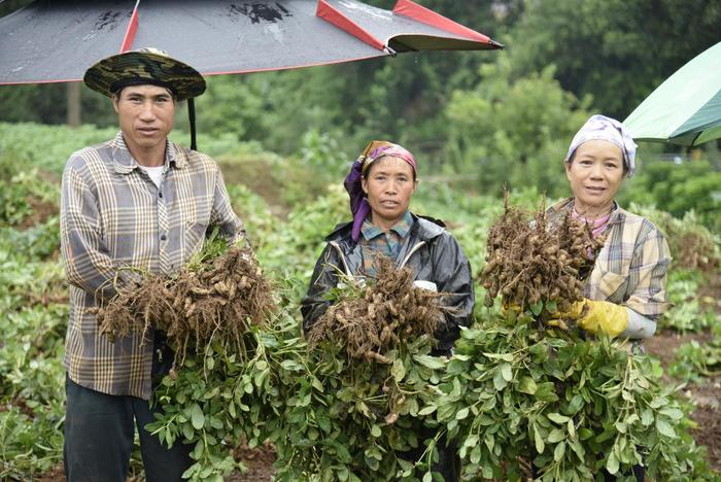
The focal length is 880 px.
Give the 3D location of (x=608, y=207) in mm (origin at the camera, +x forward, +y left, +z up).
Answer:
(3252, -915, 124)

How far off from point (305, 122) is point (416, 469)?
74.6 ft

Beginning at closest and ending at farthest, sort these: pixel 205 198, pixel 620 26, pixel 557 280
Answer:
pixel 557 280
pixel 205 198
pixel 620 26

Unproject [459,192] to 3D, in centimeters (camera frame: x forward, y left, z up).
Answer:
(1694, -191, 94)

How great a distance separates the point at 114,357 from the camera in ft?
10.5

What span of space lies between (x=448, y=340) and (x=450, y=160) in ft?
59.0

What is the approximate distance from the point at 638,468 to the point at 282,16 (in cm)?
221

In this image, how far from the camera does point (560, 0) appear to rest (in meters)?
24.9

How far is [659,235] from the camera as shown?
3.23 meters

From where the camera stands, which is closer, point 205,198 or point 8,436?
point 205,198

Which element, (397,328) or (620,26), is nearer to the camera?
(397,328)

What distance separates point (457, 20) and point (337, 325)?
28.9 metres

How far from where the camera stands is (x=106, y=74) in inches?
124

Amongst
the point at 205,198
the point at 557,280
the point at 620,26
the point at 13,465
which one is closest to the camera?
the point at 557,280

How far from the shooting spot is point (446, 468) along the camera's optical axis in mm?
3318

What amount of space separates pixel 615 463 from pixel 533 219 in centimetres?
89

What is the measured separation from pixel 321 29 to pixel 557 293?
1.47 m

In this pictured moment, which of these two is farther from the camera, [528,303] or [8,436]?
[8,436]

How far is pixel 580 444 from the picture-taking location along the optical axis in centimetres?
297

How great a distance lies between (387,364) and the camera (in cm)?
304

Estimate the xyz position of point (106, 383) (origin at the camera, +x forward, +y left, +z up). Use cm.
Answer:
(318, 92, -51)

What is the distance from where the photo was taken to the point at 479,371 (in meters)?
3.02

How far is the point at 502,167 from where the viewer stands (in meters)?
17.2
